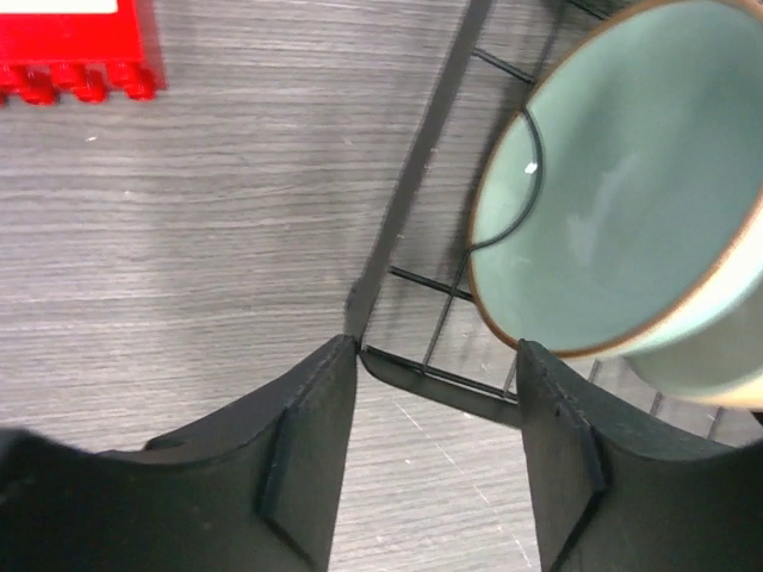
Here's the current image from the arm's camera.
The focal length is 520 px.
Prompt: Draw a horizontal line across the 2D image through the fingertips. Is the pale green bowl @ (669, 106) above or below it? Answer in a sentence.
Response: In the 2D image, the pale green bowl @ (669, 106) is above the fingertips.

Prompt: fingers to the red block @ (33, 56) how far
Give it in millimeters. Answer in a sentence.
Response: The distance separating the red block @ (33, 56) from the fingertips is 149 mm.

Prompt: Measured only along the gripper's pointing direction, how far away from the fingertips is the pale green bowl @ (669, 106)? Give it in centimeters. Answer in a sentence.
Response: Along the tool axis, the pale green bowl @ (669, 106) sits beyond the tool tip by 6.4 cm.

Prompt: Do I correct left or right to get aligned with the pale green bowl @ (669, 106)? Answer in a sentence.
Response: From the hand's current position, the pale green bowl @ (669, 106) is to the right.

